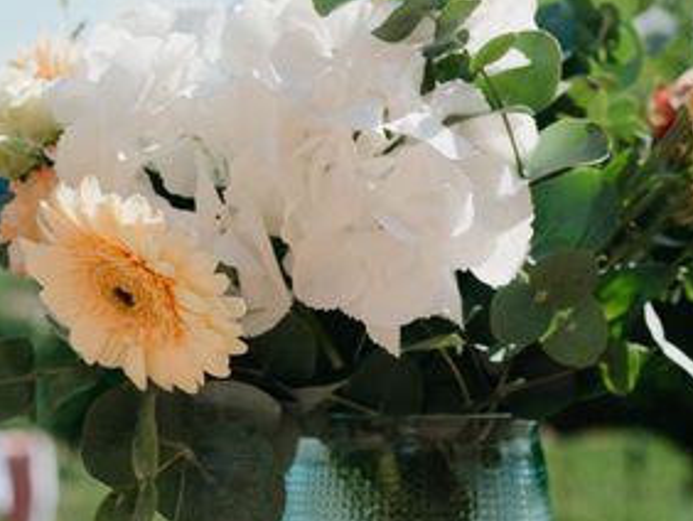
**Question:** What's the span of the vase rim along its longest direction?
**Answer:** About 8.3 centimetres.

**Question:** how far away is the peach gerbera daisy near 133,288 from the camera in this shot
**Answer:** About 94.9 centimetres.

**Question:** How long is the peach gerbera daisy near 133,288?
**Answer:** About 8.8 centimetres.

